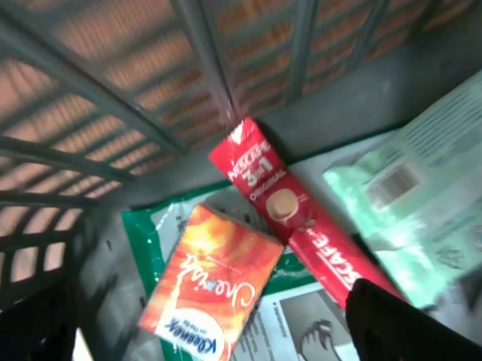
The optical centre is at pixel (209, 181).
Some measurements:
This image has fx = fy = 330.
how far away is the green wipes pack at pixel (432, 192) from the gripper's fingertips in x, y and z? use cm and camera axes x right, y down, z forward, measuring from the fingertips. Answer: (11.7, -2.8, 7.3)
